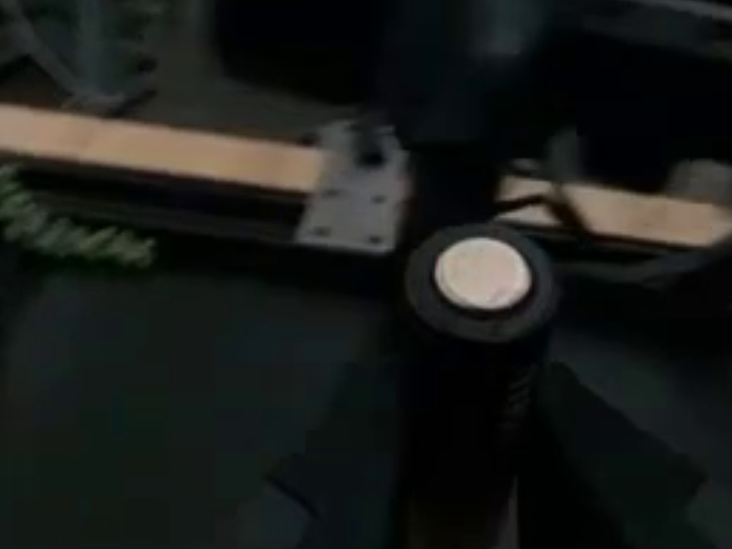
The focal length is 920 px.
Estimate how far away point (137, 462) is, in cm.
37.2
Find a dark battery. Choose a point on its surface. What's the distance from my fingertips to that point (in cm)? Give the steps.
Where the fingertips would meet: pixel (441, 405), depth: about 11.0 cm
Dark battery: pixel (479, 290), depth: about 8.2 cm
Ahead = object depth - fingertip depth = 8.2 - 11.0 = -2.8 cm
Right of the fingertips: about 0.1 cm
Down from the fingertips: about -1.5 cm
Straight-line distance = sqrt(ahead^2 + right^2 + down^2) = sqrt((-2.8)^2 + 0.1^2 + (-1.5)^2) = 3.2 cm
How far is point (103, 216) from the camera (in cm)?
51.9
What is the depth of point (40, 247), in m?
0.496
